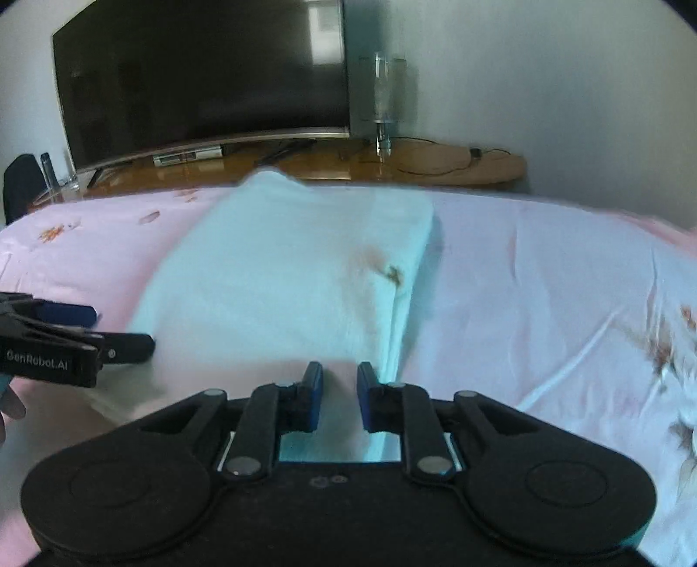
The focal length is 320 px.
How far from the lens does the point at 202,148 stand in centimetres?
86.3

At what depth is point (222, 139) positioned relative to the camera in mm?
822

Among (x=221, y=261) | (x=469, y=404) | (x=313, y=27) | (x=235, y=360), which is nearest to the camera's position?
(x=469, y=404)

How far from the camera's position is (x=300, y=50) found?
2.064ft

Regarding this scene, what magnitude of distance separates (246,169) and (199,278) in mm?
658

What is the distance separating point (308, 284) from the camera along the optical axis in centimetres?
18.4

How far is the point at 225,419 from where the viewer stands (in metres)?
0.083

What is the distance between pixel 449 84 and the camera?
802mm

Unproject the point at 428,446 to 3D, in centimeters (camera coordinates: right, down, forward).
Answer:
(1.9, 3.3, 6.4)

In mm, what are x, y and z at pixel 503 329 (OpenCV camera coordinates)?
(108, 23, 197)

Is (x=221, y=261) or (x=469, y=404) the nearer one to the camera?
(x=469, y=404)

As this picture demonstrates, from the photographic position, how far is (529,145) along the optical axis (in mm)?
841

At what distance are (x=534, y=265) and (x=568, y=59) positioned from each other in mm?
957

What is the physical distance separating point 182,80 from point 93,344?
93.3 centimetres

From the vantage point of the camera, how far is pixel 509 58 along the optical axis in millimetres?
690

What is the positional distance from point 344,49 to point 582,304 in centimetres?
73.7

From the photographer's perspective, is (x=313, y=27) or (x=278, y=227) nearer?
(x=278, y=227)

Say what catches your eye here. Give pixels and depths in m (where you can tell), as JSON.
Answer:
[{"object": "clear glass vessel", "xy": [386, 96]}, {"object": "pink floral bedsheet", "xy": [544, 279], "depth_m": 0.237}, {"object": "dark curved television", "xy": [201, 73], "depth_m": 0.697}, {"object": "folded white garment", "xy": [287, 279], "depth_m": 0.188}, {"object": "wooden TV console", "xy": [435, 163], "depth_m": 0.740}]
